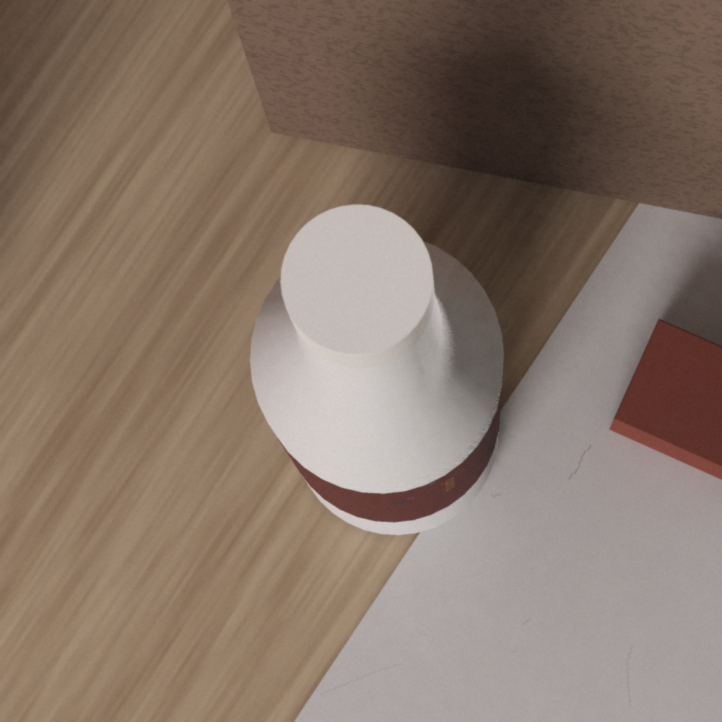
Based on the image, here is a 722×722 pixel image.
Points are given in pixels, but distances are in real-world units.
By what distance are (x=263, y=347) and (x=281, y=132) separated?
0.568ft

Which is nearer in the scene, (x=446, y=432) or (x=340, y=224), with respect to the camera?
(x=340, y=224)

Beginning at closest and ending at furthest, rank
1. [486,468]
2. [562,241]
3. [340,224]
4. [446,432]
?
[340,224]
[446,432]
[486,468]
[562,241]

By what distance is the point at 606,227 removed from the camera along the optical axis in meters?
0.691

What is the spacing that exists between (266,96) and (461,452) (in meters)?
0.157

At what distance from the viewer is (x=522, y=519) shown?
0.677 meters

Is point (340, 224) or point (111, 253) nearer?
point (340, 224)

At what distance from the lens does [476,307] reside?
53.4 cm

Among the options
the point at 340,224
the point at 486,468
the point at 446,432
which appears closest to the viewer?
the point at 340,224

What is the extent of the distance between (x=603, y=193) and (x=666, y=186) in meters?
0.028

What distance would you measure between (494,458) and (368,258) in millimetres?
222

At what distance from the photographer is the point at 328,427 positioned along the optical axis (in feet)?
1.715

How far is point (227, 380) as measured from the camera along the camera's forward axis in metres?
0.689

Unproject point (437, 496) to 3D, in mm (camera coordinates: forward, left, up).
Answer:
(601, -20, -35)

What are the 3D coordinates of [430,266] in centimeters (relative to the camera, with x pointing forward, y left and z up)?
(45.5, -1.4, 1.9)

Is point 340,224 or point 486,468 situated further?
point 486,468

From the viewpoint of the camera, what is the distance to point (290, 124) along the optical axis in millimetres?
685

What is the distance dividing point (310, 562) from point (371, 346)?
9.26 inches

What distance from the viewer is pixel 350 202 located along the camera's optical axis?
27.41 inches

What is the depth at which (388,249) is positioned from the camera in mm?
456

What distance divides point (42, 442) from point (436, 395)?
206 millimetres

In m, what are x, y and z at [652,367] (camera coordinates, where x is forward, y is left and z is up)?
(0.661, -0.083, -0.002)

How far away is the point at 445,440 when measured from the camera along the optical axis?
1.751 ft
